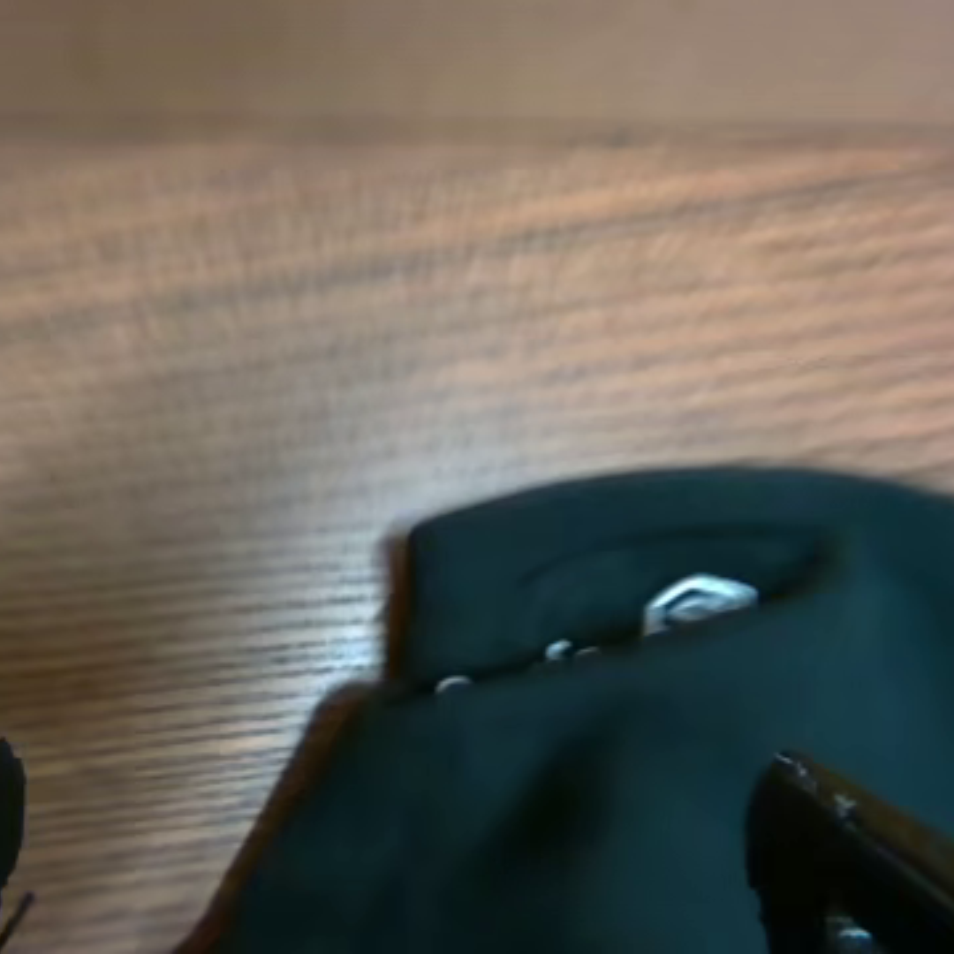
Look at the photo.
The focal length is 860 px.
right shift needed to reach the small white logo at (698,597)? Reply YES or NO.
YES

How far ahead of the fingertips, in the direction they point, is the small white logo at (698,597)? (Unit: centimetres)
6.8 cm

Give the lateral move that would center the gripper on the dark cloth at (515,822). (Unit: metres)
Right by 0.022 m

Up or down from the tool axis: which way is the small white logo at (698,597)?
Down

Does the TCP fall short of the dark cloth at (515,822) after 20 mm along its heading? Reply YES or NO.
YES

